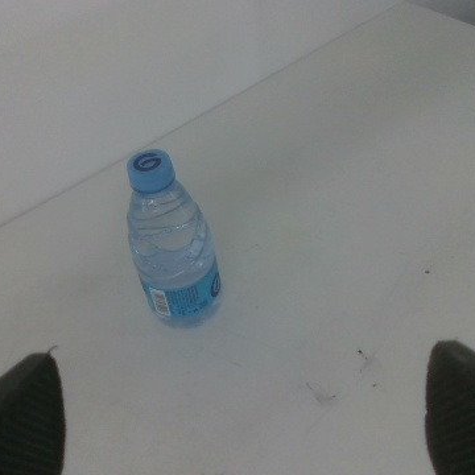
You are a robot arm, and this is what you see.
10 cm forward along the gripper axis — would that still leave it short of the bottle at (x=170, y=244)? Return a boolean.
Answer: true
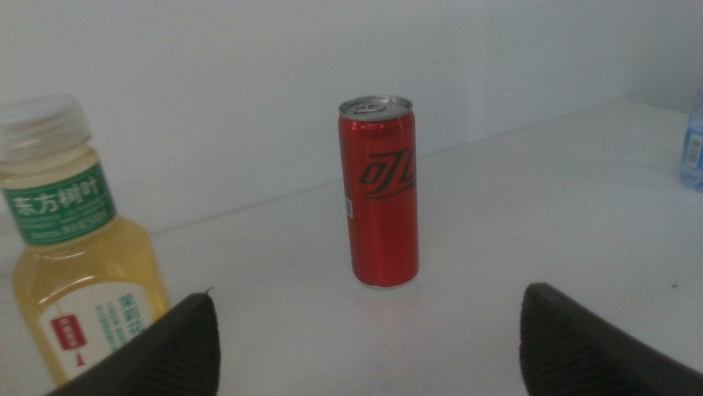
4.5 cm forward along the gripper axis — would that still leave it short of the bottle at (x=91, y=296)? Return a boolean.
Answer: true
